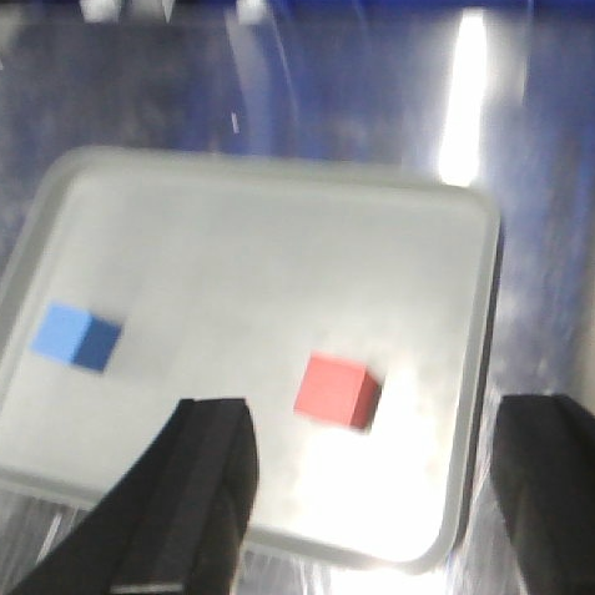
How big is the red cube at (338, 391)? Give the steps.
Actual span ≈ 3.5 cm
Edge pixels: (330, 422), (347, 361)
Span in pixels = √((347 - 330)² + (422 - 361)²) = 63 px
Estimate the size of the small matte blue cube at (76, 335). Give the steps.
Actual span ≈ 3.3 cm
Edge pixels: (65, 362), (87, 312)
Span in pixels = √((87 - 65)² + (362 - 312)²) = 55 px
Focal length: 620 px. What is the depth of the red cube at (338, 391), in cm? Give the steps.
Distance from the camera = focal length · actual span / span in pixels = 620 · 3.5 / 63 = 34.4 cm
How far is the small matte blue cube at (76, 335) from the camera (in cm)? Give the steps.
Distance from the camera = focal length · actual span / span in pixels = 620 · 3.3 / 55 = 37.2 cm
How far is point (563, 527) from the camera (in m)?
0.083
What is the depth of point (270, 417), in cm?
38.5
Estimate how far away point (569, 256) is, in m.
0.382
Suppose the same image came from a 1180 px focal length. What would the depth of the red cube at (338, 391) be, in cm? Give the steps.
Distance from the camera = focal length · actual span / span in pixels = 1180 · 3.5 / 63 = 65.6 cm
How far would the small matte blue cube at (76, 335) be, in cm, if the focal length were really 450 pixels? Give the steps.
Distance from the camera = focal length · actual span / span in pixels = 450 · 3.3 / 55 = 27.0 cm
